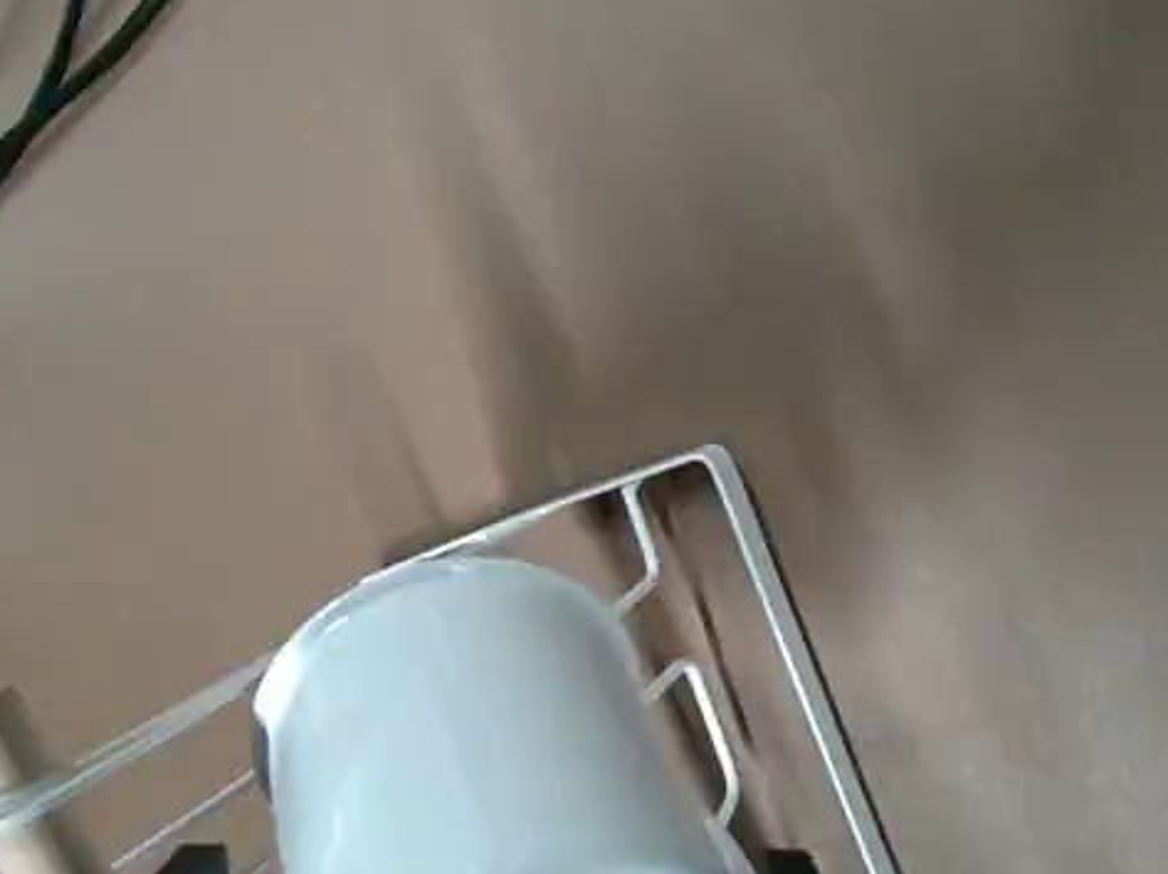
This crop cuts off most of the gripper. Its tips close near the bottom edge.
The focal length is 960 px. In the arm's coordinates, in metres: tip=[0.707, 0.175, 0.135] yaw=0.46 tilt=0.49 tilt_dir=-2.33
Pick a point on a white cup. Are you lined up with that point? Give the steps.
White cup: at (500, 838)
Where the gripper would land: (499, 867)
Gap right in the image ≈ 0.017 m
Gap up in the image ≈ 0.026 m
Image right, in the arm's axes = (cos(yaw), sin(yaw)) = (cos(0.46), sin(0.46)) = (0.896, 0.444)
Image up, in the arm's axes = (-sin(yaw), cos(yaw)) = (-0.444, 0.896)
Move = gap right * image right + gap up * image up = 0.017 * (0.896, 0.444) + 0.026 * (-0.444, 0.896) = (0.004, 0.031) m
Goal = tip + move = (0.707, 0.175) + (0.004, 0.031) = (0.711, 0.206) m
Distance to move = sqrt(0.004^2 + 0.031^2) = 0.031 m
Lined up (within 0.02 m)? 0.031 >= 0.02, so no
